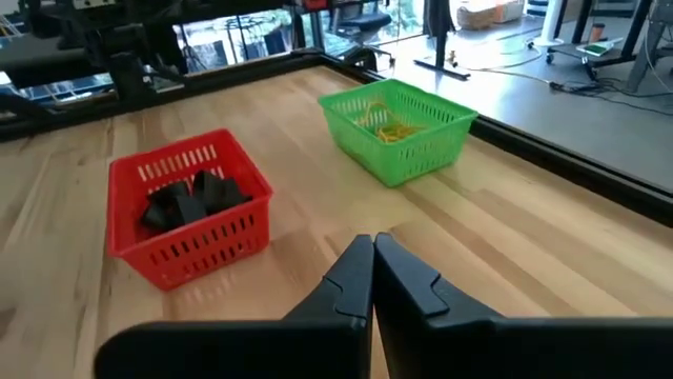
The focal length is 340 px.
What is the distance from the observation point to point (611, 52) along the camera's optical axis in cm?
292.6

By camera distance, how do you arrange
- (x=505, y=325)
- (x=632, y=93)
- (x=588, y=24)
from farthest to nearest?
(x=588, y=24), (x=632, y=93), (x=505, y=325)

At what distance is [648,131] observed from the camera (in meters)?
2.00

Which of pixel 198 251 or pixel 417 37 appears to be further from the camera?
pixel 417 37

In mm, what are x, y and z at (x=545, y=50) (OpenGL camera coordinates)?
(2034, 1400, -3408)

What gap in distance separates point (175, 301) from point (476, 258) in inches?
8.97

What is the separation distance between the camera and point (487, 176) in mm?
343

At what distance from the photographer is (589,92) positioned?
251.0cm

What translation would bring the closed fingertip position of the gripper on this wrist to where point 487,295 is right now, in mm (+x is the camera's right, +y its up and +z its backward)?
(87, -53, -122)

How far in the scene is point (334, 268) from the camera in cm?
7.7

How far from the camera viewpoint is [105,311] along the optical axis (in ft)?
0.82

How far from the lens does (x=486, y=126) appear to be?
395 mm

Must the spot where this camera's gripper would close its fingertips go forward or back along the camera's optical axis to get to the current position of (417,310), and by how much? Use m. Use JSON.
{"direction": "back", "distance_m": 0.048}

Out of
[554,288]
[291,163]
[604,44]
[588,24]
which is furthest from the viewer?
[588,24]

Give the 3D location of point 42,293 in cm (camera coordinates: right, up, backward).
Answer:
(-23.9, -8.3, -26.9)

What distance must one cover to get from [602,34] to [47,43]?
4211 mm

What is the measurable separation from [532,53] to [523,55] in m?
0.12

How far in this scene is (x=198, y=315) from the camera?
0.783ft

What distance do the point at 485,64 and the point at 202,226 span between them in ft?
11.62

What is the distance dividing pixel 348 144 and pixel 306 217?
0.11 meters

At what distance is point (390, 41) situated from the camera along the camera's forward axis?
3.72 metres

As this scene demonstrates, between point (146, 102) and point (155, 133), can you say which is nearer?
point (155, 133)

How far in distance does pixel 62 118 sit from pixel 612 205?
76.9 cm

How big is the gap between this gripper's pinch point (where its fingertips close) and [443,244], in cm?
18.0

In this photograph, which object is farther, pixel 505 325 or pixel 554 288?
pixel 554 288

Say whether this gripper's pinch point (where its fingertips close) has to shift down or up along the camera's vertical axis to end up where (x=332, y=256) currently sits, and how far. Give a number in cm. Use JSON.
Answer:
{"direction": "down", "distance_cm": 3.5}

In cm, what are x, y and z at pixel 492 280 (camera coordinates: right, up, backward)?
(10.6, -6.4, -24.0)
